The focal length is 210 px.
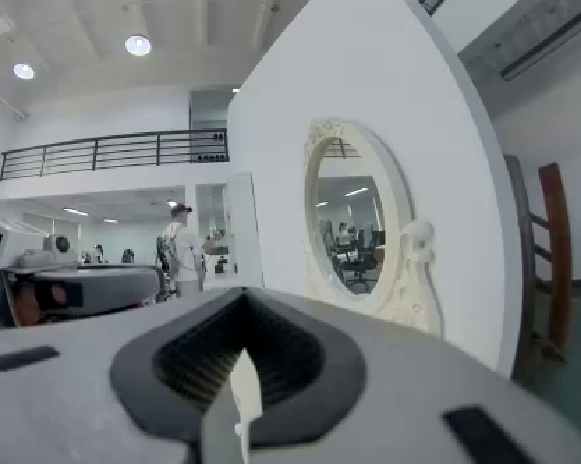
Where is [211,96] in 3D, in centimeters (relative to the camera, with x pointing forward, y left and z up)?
(446.8, 200.6, 350.0)

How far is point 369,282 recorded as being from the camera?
713mm

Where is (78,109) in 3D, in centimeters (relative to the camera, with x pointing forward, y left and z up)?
(303.0, 526.8, 286.4)

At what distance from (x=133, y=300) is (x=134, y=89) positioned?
243.11 inches

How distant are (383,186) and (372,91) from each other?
28.3 cm

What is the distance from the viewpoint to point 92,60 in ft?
9.10

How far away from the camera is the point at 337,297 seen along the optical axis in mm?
816

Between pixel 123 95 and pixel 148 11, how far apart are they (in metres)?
2.18

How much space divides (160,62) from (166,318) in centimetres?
661.5

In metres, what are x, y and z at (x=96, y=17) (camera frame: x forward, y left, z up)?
(1.829, 4.136, 4.575)

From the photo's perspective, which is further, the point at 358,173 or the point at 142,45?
the point at 142,45

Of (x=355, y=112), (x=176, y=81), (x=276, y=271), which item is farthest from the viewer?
(x=176, y=81)

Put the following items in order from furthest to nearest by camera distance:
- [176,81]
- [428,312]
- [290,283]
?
[176,81], [290,283], [428,312]

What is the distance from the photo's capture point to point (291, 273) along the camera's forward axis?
1.39 metres

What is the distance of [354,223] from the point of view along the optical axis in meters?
0.77

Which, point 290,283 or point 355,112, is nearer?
point 355,112

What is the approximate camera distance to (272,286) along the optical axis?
72.81 inches

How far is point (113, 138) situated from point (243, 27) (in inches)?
166.62

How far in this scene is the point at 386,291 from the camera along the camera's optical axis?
56.5 cm

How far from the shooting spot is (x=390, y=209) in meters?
0.51

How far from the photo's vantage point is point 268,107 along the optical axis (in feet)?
4.43

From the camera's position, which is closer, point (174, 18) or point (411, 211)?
point (411, 211)

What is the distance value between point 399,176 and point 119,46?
659.0cm
